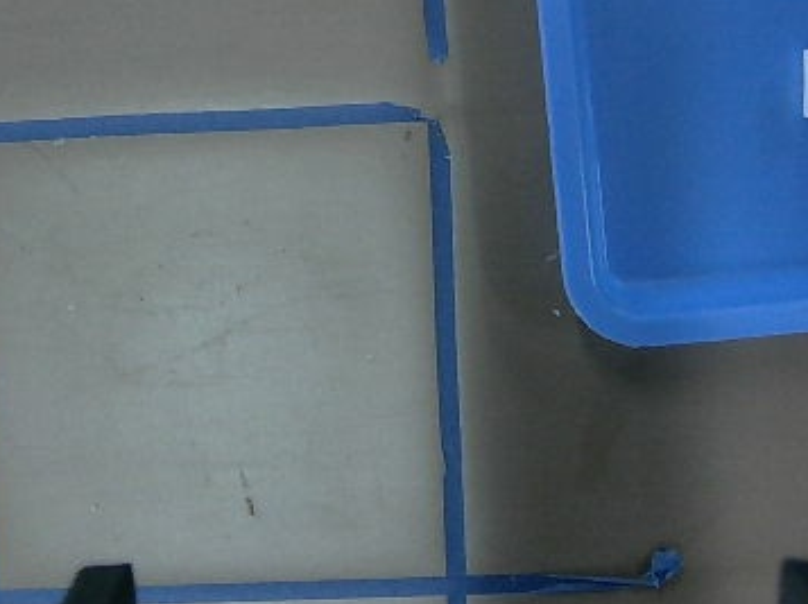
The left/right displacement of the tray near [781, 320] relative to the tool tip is 17 centimeters right.
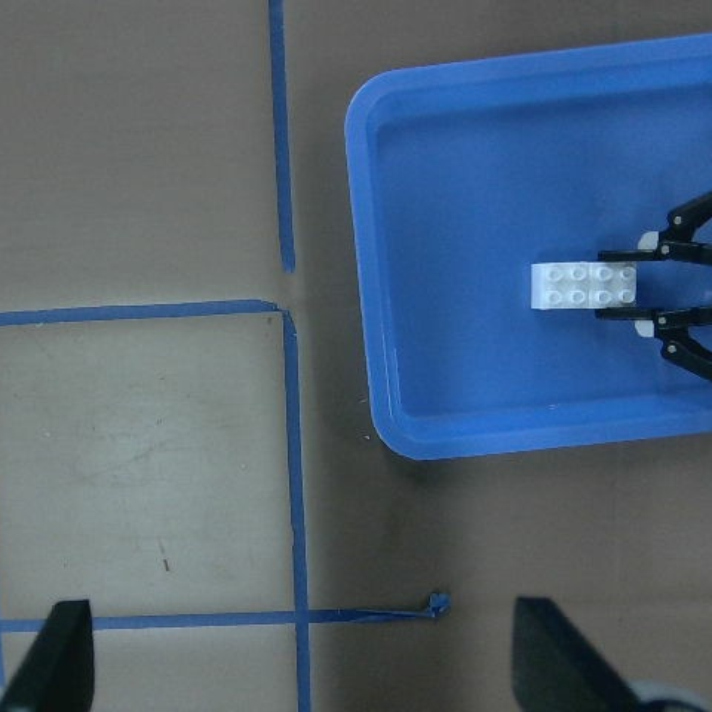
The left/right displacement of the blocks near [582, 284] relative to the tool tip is 22 centimeters right.
